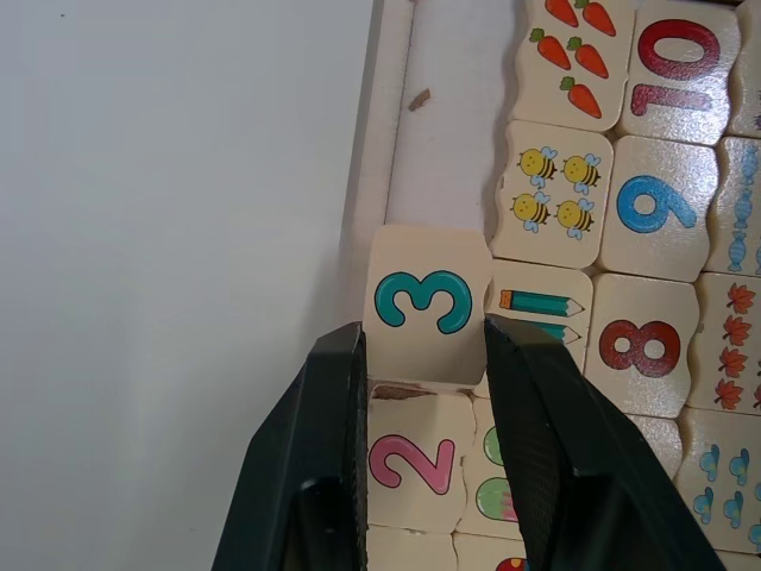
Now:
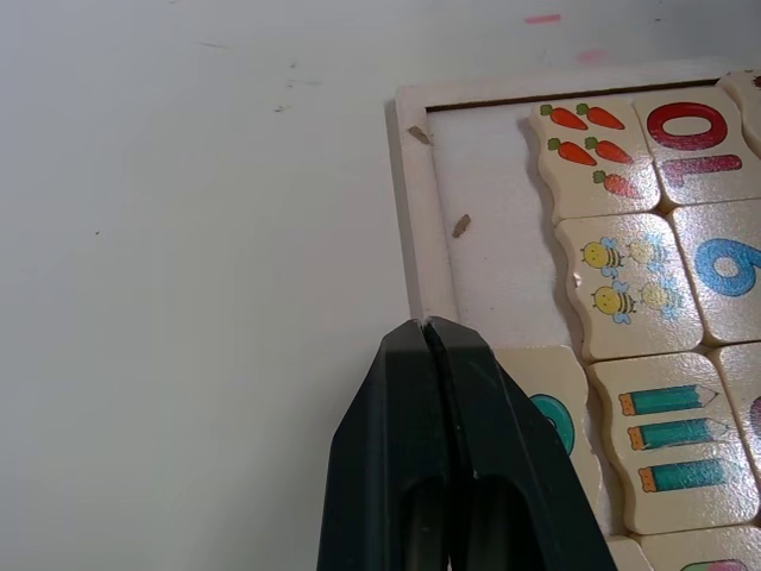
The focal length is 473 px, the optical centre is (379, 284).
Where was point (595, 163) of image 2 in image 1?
[569, 67]
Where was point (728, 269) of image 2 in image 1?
[645, 207]
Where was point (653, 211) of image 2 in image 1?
[604, 133]
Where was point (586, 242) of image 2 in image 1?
[528, 147]
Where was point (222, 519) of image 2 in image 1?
[154, 307]
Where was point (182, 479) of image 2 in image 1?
[125, 269]
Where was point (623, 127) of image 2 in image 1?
[614, 34]
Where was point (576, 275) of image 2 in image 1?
[505, 177]
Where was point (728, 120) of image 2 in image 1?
[722, 54]
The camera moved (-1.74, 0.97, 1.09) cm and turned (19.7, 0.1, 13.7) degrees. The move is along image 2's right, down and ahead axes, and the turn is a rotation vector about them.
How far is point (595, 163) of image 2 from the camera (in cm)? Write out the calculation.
Match in image 1: (569, 67)
Lens distortion: small
Without the rotation = (569, 67) rotated by (-19.7, -0.1, -13.7) degrees = (516, 208)
Disparity in x = 516 - 595 = -79 px
Pixels from centre = 516 - 379 = 137 px
Depth = (focal length * move right - pixels from centre * move ahead) / disparity = (473 * (-1.74) - 137 * 1.09) / (-79) = (-823.02 - 149.33) / (-79) = -972.35 / (-79) = 12.3 cm
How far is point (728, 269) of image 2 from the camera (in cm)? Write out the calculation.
Match in image 1: (645, 207)
Lens distortion: small
Without the rotation = (645, 207) rotated by (-19.7, -0.1, -13.7) degrees = (633, 309)
Disparity in x = 633 - 728 = -95 px
Pixels from centre = 633 - 379 = 254 px
Depth = (focal length * move right - pixels from centre * move ahead) / disparity = (473 * (-1.74) - 254 * 1.09) / (-95) = (-823.02 - 276.86) / (-95) = -1099.88 / (-95) = 11.6 cm
